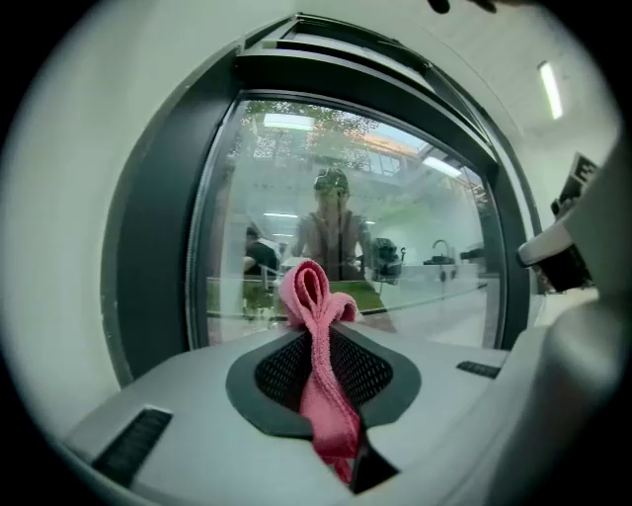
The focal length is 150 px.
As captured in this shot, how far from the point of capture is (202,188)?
18.4 cm

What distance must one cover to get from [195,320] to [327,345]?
200 mm

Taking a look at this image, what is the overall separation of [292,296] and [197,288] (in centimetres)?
17.9

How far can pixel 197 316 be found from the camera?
173mm

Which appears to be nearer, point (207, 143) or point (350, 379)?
point (350, 379)

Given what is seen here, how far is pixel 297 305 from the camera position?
0.311ft

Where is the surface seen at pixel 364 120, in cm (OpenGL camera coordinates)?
(12.1, 33.1, -29.7)

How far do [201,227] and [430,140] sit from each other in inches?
23.95

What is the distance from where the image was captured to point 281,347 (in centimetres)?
6.9

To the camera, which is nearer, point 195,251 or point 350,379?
point 350,379

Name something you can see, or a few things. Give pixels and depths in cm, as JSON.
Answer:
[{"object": "cloth", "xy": [324, 380], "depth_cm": 8.3}]

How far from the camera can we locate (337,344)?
8.7cm

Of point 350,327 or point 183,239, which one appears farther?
point 183,239

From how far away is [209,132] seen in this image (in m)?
0.173

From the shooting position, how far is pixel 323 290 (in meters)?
0.103

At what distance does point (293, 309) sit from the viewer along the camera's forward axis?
96 millimetres

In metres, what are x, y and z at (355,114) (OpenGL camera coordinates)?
(0.096, 0.337, -0.286)

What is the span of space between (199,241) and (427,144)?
0.614 metres
